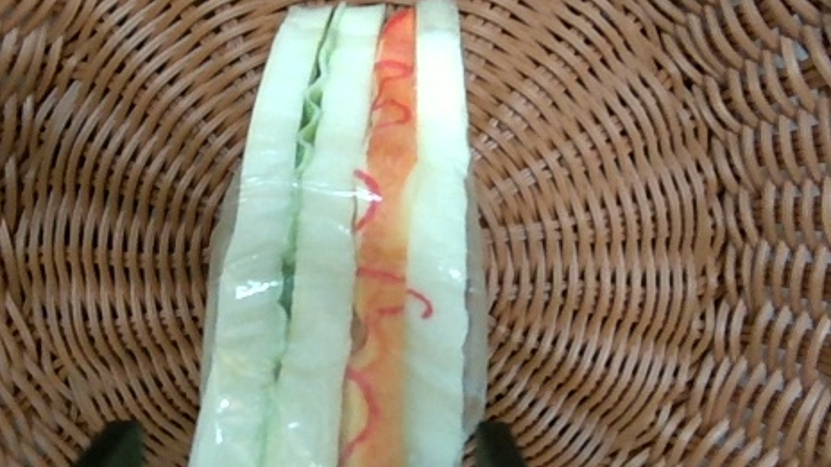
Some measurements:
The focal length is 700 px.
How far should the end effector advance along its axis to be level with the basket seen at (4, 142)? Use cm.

5.5 centimeters

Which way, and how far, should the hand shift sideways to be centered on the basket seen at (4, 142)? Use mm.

95 millimeters left

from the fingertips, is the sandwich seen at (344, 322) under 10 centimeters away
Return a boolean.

true

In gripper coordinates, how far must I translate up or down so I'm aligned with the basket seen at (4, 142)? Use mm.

68 millimeters up

